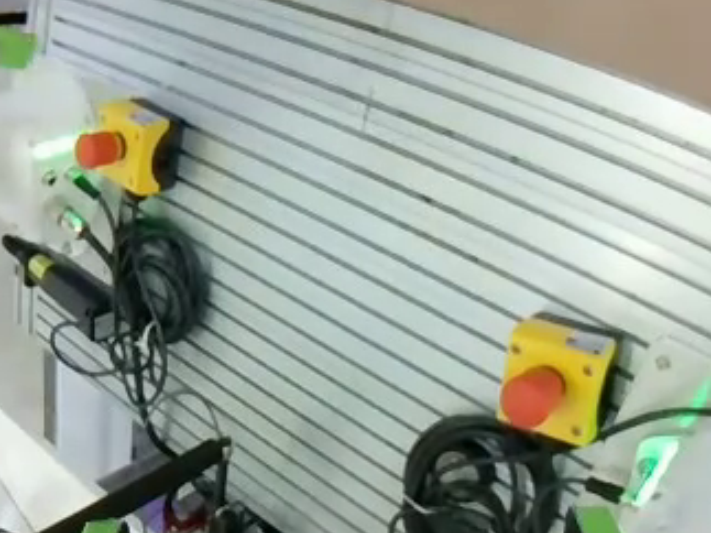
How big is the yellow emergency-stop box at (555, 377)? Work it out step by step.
True span ≈ 8.9 cm
Edges: (542, 435), (569, 319)
Span in the image = √((569 - 542)² + (435 - 319)²) = 119 px
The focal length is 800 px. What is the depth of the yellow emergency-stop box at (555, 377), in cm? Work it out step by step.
Distance = focal length × true span / span in the image = 800 × 8.9 / 119 = 59.8 cm
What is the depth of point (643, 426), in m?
0.578
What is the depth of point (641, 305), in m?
0.573
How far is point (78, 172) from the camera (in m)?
0.864
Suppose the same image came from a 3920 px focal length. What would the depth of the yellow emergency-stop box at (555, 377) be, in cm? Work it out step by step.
Distance = focal length × true span / span in the image = 3920 × 8.9 / 119 = 293.2 cm
